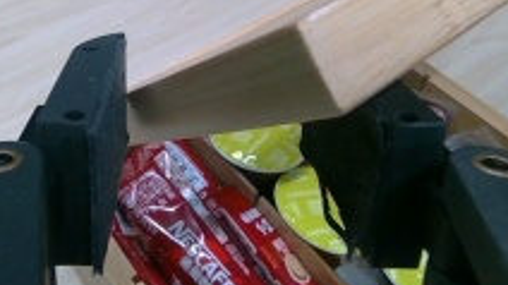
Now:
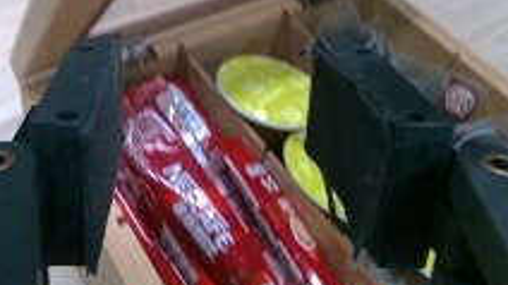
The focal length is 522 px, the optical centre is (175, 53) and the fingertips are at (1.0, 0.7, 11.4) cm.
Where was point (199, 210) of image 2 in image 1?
[202, 261]
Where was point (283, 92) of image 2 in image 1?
[270, 136]
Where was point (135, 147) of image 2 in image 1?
[140, 207]
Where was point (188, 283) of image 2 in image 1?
out of view
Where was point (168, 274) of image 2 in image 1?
out of view
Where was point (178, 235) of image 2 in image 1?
out of view
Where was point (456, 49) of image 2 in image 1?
[425, 72]
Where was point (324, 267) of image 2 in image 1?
out of view
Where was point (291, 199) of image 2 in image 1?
[284, 238]
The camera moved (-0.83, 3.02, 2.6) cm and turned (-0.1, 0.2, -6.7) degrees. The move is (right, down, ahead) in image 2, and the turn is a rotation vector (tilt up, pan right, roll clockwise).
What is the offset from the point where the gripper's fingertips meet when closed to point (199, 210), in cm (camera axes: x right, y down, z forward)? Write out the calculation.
Match in image 1: (202, 261)
Lens distortion: small
Without the rotation = (202, 261) rotated by (0.1, -0.2, 6.7) degrees = (176, 262)
Parallax in y = 262 − 210 = 52 px
Pixels from centre = 262 − 53 = 209 px
Depth = (focal length × move down − pixels from centre × move ahead) / parallax = (522 × 3.02 − 209 × 2.6) / 52 = (1576.44 − 543.4) / 52 = 1033.04 / 52 = 19.9 cm
Right of the camera = (x − centre x) × depth / focal length = (199 − 175) × 19.9 / 522 = 0.9 cm
Down from the camera = (y − centre y) × depth / focal length = (210 − 53) × 19.9 / 522 = 6.0 cm
From the fingertips = (right, down, depth) − fingertips = (0.9, 6.0, 19.9) − (1.0, 0.7, 11.4) = (-0.1, 5.3, 8.5) cm
Between the fingers? no
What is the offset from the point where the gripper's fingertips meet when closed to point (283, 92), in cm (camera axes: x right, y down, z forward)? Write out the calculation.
Match in image 1: (270, 136)
Lens distortion: small
Without the rotation = (270, 136) rotated by (0.1, -0.2, 6.7) degrees = (258, 145)
Parallax in y = 145 − 92 = 53 px
Pixels from centre = 145 − 53 = 92 px
Depth = (focal length × move down − pixels from centre × move ahead) / parallax = (522 × 3.02 − 92 × 2.6) / 53 = (1576.44 − 239.2) / 53 = 1337.24 / 53 = 25.2 cm
Right of the camera = (x − centre x) × depth / focal length = (283 − 175) × 25.2 / 522 = 5.2 cm
Down from the camera = (y − centre y) × depth / focal length = (92 − 53) × 25.2 / 522 = 1.9 cm
From the fingertips = (right, down, depth) − fingertips = (5.2, 1.9, 25.2) − (1.0, 0.7, 11.4) = (4.2, 1.2, 13.8) cm
Between the fingers? no
